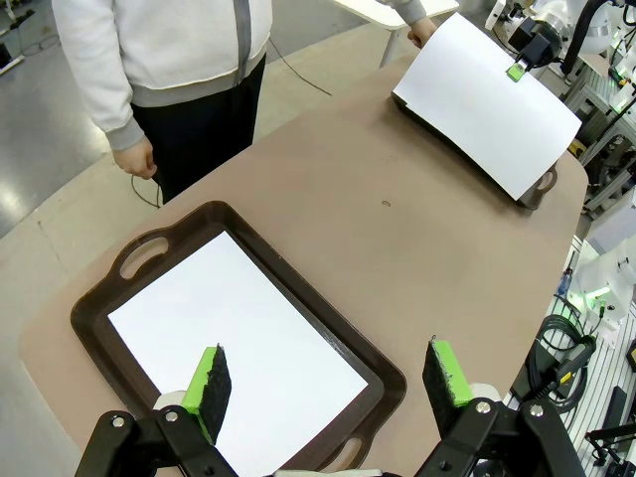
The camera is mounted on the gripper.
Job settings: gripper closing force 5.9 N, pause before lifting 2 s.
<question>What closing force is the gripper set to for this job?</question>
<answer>The gripper closing force is set to 5.9 N.</answer>
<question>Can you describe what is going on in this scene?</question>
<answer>Two dark trays sit on a tan table, one with a white sheet lying in it and the other with a white sheet held above it by a gripper with a green tip. A person in a white top and dark trousers stands beside the table. Another gripper's black and green fingers show at the bottom edge, and cables and equipment are visible on the right.</answer>
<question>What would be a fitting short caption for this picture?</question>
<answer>Robot grippers handling white sheets over trays</answer>
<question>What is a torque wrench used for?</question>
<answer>It is used to tighten a bolt or nut to a specific torque.</answer>
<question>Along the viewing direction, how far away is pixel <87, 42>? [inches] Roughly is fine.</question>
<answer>~15 inches</answer>
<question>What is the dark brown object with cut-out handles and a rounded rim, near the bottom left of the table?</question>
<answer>A serving tray</answer>
